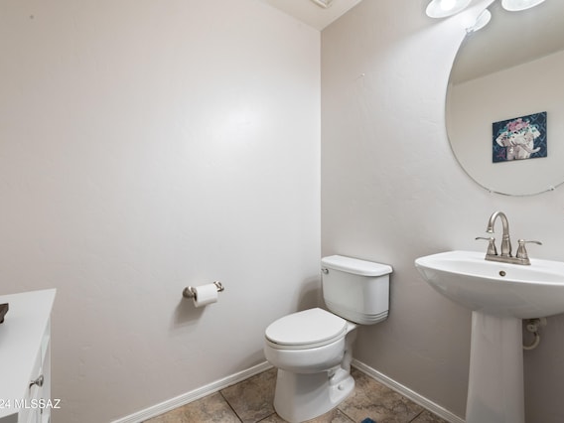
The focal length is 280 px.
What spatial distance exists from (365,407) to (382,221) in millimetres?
987

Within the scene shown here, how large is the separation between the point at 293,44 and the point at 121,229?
1.56 meters

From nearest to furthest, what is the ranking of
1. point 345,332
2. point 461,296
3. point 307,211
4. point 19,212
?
point 461,296, point 19,212, point 345,332, point 307,211

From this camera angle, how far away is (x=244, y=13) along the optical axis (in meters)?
1.70

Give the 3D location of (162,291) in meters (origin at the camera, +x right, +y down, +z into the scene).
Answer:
(-0.61, 0.41, 1.47)

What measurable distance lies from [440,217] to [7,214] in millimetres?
1872

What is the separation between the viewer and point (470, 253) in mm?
1218

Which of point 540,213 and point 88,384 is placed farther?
point 88,384

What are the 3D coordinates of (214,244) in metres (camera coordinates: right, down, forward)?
(-0.38, 0.19, 1.62)

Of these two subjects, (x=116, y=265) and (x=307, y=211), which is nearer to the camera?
(x=116, y=265)

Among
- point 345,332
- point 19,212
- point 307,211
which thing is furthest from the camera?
point 307,211

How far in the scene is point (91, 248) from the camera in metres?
1.31

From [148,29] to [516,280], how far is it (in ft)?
6.06

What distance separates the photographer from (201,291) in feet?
4.88

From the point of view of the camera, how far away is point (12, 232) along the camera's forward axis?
117cm

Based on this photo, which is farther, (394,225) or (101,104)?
(394,225)

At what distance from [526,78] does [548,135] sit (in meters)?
0.25

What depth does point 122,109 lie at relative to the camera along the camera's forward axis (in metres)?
1.36

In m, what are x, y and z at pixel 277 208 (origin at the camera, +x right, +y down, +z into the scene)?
(-0.03, -0.02, 1.84)

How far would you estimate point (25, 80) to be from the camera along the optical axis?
1.18 meters

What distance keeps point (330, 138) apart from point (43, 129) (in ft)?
5.00

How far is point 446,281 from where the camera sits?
0.98 m

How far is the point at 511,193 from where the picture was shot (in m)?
1.12
